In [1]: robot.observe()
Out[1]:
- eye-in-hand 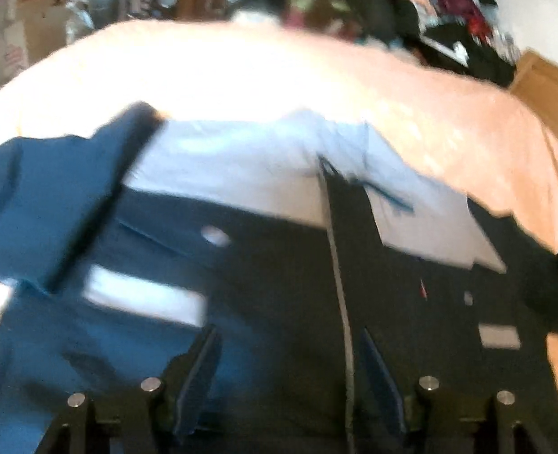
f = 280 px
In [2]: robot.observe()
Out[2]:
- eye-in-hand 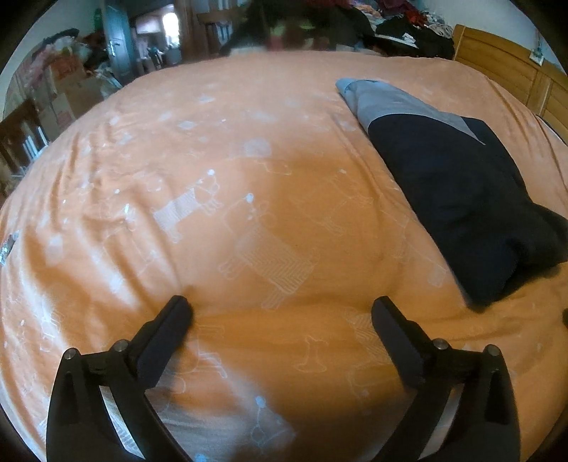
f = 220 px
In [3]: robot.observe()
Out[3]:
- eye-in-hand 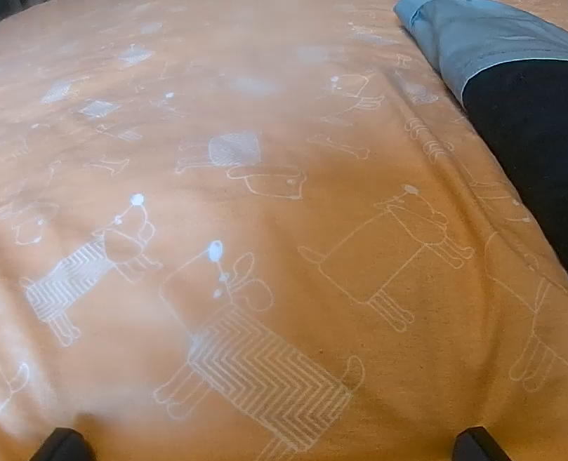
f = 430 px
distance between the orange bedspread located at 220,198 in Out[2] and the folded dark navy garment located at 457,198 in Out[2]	0.167 m.
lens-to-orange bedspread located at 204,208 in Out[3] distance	0.149 m.
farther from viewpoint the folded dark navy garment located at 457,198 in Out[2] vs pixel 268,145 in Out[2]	Pixel 268,145 in Out[2].
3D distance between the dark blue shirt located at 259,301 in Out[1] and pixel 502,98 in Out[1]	1.144 m.
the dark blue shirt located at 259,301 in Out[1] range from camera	0.185 m.
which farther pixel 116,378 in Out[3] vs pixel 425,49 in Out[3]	Pixel 425,49 in Out[3].
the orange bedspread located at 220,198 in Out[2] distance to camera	0.136 m.
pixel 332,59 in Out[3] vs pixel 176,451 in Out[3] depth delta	0.180 m.
